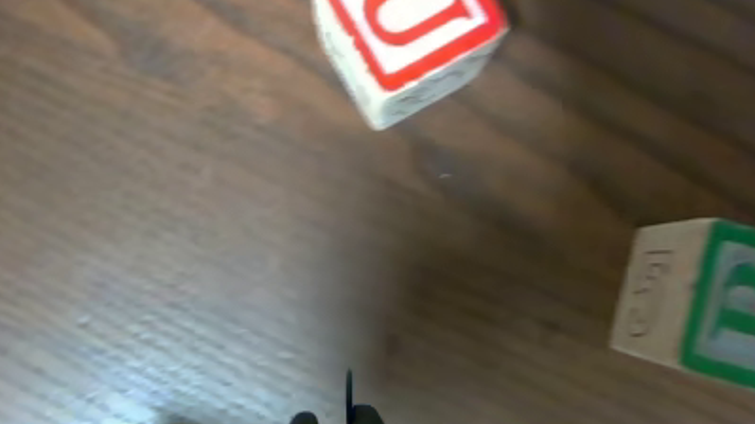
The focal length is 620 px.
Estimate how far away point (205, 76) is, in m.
0.156
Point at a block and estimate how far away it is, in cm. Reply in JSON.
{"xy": [735, 290], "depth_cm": 11.6}
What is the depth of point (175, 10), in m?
0.157
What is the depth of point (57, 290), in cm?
15.5
